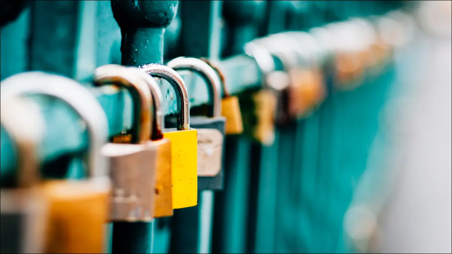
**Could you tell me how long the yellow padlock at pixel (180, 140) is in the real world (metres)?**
At full length, the yellow padlock at pixel (180, 140) measures close to 0.080 m.

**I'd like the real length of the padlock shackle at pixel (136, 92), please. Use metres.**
In real life, the padlock shackle at pixel (136, 92) is about 0.039 m long.

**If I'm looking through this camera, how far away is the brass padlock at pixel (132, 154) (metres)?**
The distance between the lens and the brass padlock at pixel (132, 154) is 0.354 m.

